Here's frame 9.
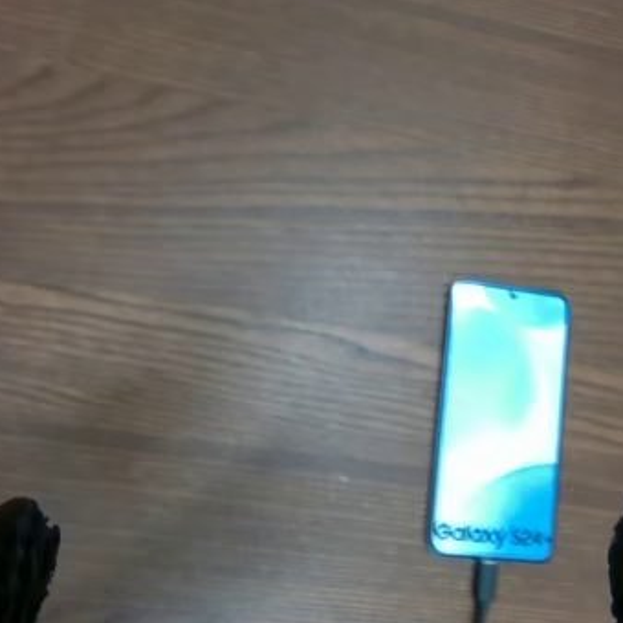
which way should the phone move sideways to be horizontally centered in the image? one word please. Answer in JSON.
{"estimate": "left"}
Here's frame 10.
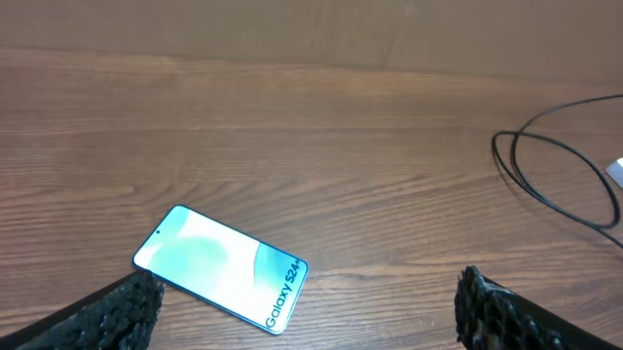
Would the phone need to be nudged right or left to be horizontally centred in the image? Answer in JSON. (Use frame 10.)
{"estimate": "right"}
